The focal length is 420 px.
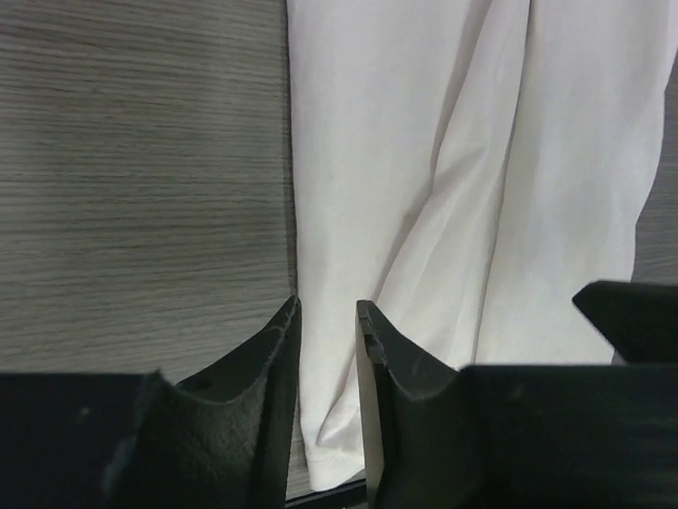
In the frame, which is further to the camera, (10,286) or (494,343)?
(494,343)

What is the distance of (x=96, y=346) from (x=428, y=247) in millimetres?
158

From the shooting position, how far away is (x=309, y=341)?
0.206 meters

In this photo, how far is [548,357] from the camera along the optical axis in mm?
285

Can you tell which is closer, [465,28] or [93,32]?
[93,32]

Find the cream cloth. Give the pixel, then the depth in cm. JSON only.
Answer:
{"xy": [424, 159], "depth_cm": 19.9}

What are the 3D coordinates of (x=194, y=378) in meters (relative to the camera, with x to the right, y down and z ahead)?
(-0.026, 0.022, 0.074)

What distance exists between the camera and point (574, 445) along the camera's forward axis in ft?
0.101

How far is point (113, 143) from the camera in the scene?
5.81 inches

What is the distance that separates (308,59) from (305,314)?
112 mm

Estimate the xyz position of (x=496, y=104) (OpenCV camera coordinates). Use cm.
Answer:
(7.7, -7.5, 20.3)

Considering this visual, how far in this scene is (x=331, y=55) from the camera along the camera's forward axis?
16.6cm

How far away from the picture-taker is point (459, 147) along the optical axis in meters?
0.203

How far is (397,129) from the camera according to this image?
0.619 ft

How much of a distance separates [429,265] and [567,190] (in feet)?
0.327

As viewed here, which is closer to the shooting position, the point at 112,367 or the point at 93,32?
the point at 93,32

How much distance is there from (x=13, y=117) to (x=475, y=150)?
0.617 ft

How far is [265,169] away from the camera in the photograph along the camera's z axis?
0.171 meters
